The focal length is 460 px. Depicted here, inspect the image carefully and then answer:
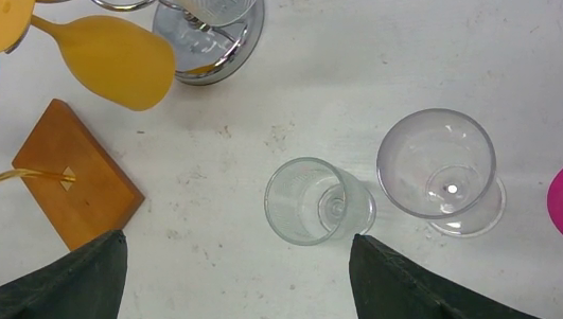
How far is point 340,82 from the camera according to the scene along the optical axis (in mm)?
477

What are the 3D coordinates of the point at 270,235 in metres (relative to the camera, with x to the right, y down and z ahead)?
(-0.012, 0.080, 0.481)

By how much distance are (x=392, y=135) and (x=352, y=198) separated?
0.430ft

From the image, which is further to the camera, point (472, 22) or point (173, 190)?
point (173, 190)

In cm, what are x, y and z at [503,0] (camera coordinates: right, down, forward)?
(19.5, -14.0, 42.9)

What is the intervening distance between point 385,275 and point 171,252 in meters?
0.450

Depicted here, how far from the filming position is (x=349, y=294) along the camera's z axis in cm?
43.9

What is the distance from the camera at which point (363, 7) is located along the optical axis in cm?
48.1

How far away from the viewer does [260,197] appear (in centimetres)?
49.4

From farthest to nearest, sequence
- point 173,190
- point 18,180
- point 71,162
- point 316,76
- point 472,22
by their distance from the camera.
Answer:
point 18,180, point 71,162, point 173,190, point 316,76, point 472,22

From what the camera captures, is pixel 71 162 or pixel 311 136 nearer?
pixel 311 136

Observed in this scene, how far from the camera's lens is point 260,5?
524 millimetres

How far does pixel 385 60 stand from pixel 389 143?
24.8 centimetres

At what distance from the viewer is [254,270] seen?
482mm

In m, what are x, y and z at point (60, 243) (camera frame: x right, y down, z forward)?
(-0.303, 0.115, 0.604)

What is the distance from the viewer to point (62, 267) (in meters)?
0.102

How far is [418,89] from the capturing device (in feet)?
1.461

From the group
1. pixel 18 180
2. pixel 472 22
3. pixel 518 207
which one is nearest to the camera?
pixel 518 207

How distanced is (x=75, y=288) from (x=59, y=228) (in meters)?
0.544

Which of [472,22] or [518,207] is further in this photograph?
[472,22]

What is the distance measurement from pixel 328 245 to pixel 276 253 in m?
0.057

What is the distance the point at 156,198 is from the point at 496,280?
37.1 cm

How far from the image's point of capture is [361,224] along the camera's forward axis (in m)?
0.421
